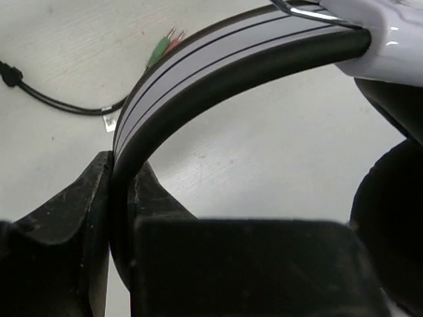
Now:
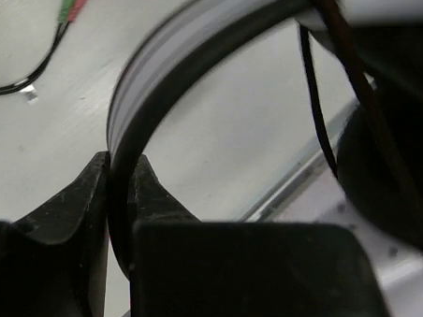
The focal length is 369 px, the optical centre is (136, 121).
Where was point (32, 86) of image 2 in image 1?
[113, 114]
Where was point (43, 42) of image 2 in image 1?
[131, 80]
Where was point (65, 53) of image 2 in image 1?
hidden
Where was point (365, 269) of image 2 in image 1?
on the gripper
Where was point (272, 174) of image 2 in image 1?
hidden
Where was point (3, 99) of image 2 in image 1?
[87, 120]
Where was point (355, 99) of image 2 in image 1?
hidden
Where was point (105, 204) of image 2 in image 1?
on the gripper
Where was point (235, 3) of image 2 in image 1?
moved
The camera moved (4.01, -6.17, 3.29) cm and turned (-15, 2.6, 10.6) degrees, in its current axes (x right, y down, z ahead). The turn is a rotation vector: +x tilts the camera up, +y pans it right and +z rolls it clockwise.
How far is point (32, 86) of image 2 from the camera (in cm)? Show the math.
Match in image 1: (113, 114)
Lens distortion: small
With the camera's turn undone = (113, 114) rotated by (15, -2.6, -10.6) degrees = (85, 21)
Disparity in y = 21 - 86 = -65 px
Pixels from centre = 21 - 121 = -100 px
Depth = (focal length * move down - pixels from centre * move ahead) / disparity = (369 * (-6.17) - (-100) * 3.29) / (-65) = (-2276.73 - (-329)) / (-65) = -1947.73 / (-65) = 30.0 cm
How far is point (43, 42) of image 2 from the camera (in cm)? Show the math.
Match in image 1: (131, 80)
Lens distortion: small
With the camera's turn undone = (131, 80) rotated by (15, -2.6, -10.6) degrees = (96, -19)
Disparity in y = -19 - 42 = -61 px
Pixels from centre = -19 - 121 = -140 px
Depth = (focal length * move down - pixels from centre * move ahead) / disparity = (369 * (-6.17) - (-140) * 3.29) / (-61) = (-2276.73 - (-460.6)) / (-61) = -1816.13 / (-61) = 29.8 cm
